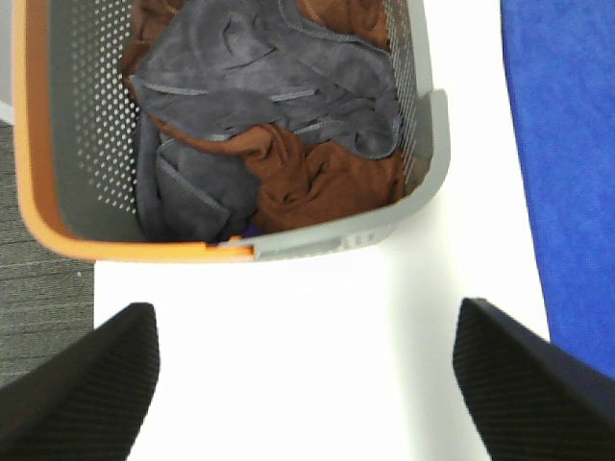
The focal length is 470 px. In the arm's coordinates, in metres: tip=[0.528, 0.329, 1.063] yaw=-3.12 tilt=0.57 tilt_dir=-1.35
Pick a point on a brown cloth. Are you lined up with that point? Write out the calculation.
Brown cloth: pixel (361, 18)
Where the gripper would land: (341, 311)
Offset right in the image ≈ 0.021 m
Offset up in the image ≈ 0.267 m
Image right, in the arm's axes = (cos(yaw), sin(yaw)) = (cos(-3.12), sin(-3.12)) = (-1.000, -0.022)
Image up, in the arm's axes = (-sin(yaw), cos(yaw)) = (0.022, -1.000)
Move = offset right × image right + offset up × image up = 0.021 × (-1.000, -0.022) + 0.267 × (0.022, -1.000) = (-0.015, -0.267) m
Target = tip + move = (0.528, 0.329) + (-0.015, -0.267) = (0.513, 0.062) m
Length of the move = √((-0.015)² + (-0.267)²) = 0.267 m
Lined up (within 0.02 m)? 0.267 ≥ 0.02, so no
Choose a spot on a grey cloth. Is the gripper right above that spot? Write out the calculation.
Grey cloth: pixel (197, 196)
Where the gripper would land: (341, 311)
Offset right in the image ≈ -0.123 m
Offset up in the image ≈ 0.098 m
Image right, in the arm's axes = (cos(yaw), sin(yaw)) = (cos(-3.12), sin(-3.12)) = (-1.000, -0.022)
Image up, in the arm's axes = (-sin(yaw), cos(yaw)) = (0.022, -1.000)
Move = offset right × image right + offset up × image up = -0.123 × (-1.000, -0.022) + 0.098 × (0.022, -1.000) = (0.125, -0.095) m
Target = tip + move = (0.528, 0.329) + (0.125, -0.095) = (0.653, 0.234) m
Length of the move = √(0.125² + (-0.095)²) = 0.157 m
Lined up (within 0.02 m)? 0.157 ≥ 0.02, so no
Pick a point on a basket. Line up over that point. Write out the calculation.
Basket: pixel (75, 112)
Where the gripper would land: (341, 311)
Offset right in the image ≈ -0.195 m
Offset up in the image ≈ 0.146 m
Image right, in the arm's axes = (cos(yaw), sin(yaw)) = (cos(-3.12), sin(-3.12)) = (-1.000, -0.022)
Image up, in the arm's axes = (-sin(yaw), cos(yaw)) = (0.022, -1.000)
Move = offset right × image right + offset up × image up = -0.195 × (-1.000, -0.022) + 0.146 × (0.022, -1.000) = (0.198, -0.142) m
Target = tip + move = (0.528, 0.329) + (0.198, -0.142) = (0.726, 0.187) m
Length of the move = √(0.198² + (-0.142)²) = 0.244 m
Lined up to begin with (within 0.02 m)? 0.244 ≥ 0.02, so no
